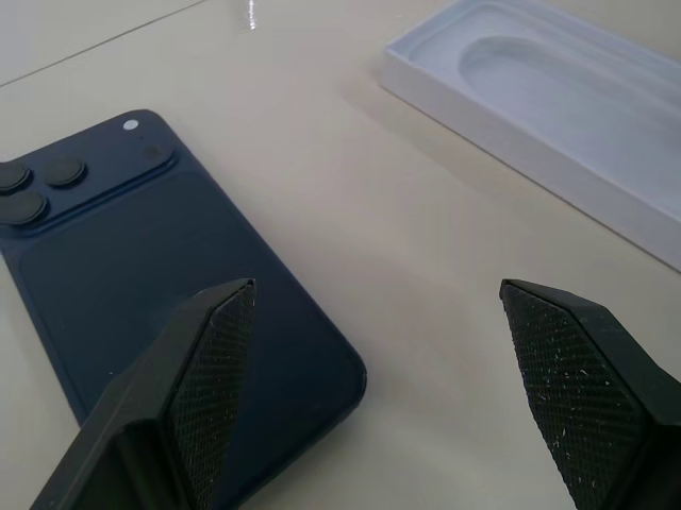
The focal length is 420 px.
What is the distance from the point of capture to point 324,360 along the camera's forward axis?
0.123 m

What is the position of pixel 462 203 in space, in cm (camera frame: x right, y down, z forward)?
(5.1, -2.3, 17.7)

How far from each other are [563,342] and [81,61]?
258 mm

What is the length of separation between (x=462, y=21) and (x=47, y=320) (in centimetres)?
24.0

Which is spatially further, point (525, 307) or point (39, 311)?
point (39, 311)

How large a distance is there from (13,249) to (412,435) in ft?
0.498

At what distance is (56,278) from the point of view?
0.143 m

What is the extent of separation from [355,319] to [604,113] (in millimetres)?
168

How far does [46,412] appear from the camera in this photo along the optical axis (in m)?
0.130

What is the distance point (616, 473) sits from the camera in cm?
6.1

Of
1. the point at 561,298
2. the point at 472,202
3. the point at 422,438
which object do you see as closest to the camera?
the point at 561,298

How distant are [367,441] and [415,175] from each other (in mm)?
112

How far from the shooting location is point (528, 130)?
0.179 metres

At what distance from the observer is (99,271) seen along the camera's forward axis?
0.478 ft

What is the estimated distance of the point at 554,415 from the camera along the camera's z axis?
77 millimetres

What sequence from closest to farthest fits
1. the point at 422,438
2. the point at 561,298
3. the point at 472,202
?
the point at 561,298 < the point at 422,438 < the point at 472,202

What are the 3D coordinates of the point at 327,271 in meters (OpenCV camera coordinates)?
(-0.005, 0.005, 0.155)

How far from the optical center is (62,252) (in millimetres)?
149

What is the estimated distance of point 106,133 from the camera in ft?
0.586

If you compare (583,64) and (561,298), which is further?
(583,64)

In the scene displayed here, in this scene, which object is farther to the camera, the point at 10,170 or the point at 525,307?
the point at 10,170

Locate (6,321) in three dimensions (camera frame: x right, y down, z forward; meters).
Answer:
(-0.118, 0.023, 0.146)
